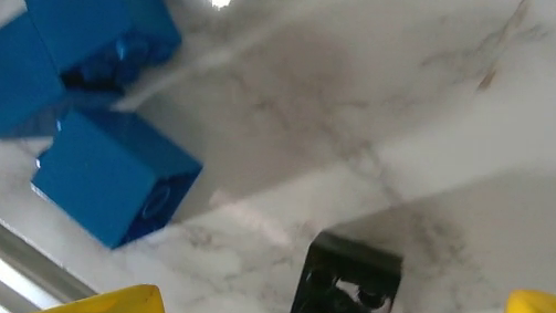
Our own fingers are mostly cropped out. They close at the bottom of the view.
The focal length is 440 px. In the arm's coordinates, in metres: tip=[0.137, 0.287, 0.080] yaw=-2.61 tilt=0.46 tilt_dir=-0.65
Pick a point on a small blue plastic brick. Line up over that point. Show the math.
Small blue plastic brick: at (112, 171)
Spot straight below the gripper: (362, 255)
Gap right in the picture ≈ -0.079 m
Gap up in the picture ≈ 0.027 m
Picture right, in the arm's axes = (cos(yaw), sin(yaw)) = (cos(-2.61), sin(-2.61)) = (-0.862, -0.507)
Picture up, in the arm's axes = (-sin(yaw), cos(yaw)) = (0.507, -0.862)
Move = gap right × picture right + gap up × picture up = -0.079 × (-0.862, -0.507) + 0.027 × (0.507, -0.862) = (0.082, 0.017) m
Target = tip + move = (0.137, 0.287) + (0.082, 0.017) = (0.219, 0.304) m
Length of the move = √(0.082² + 0.017²) = 0.084 m
Lined up before moving (within 0.02 m)? 0.084 ≥ 0.02, so no
